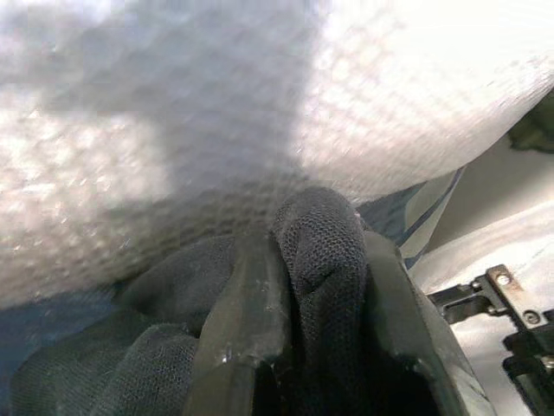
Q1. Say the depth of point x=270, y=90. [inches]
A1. 4.0 in

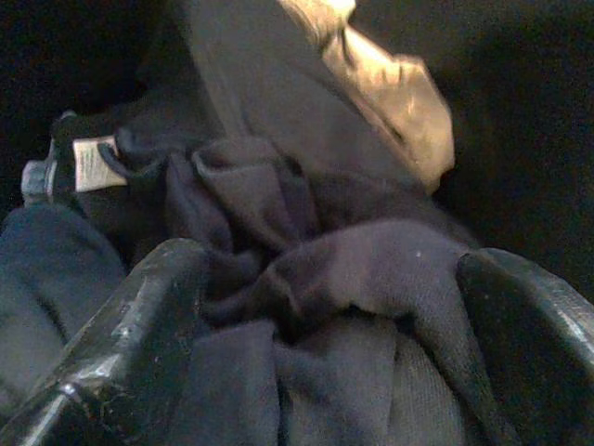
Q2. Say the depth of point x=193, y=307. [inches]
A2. 3.3 in

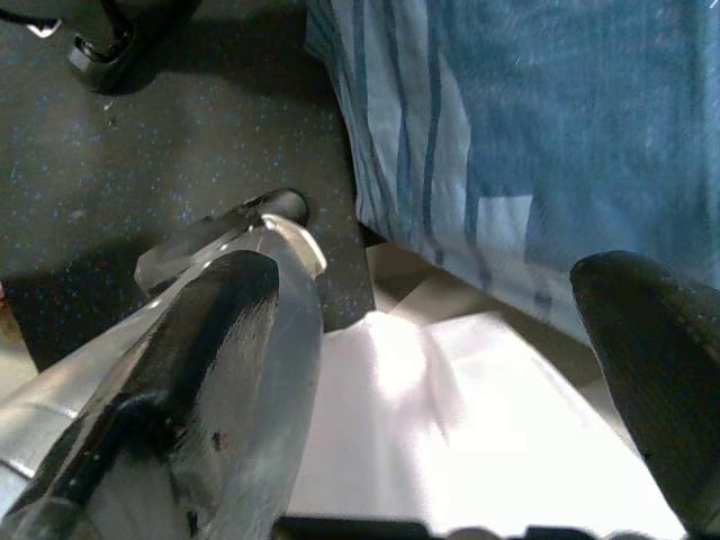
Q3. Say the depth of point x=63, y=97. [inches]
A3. 21.1 in

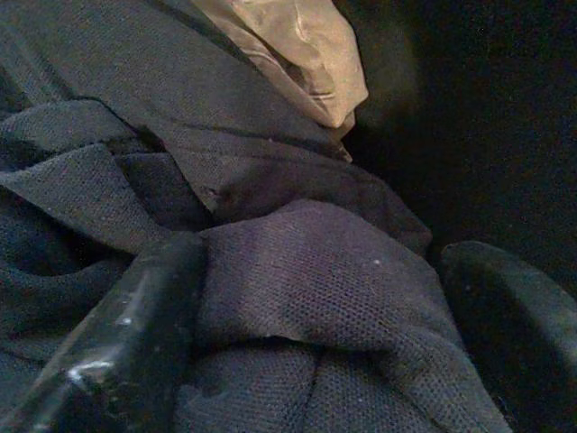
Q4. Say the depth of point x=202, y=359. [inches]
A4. 3.2 in

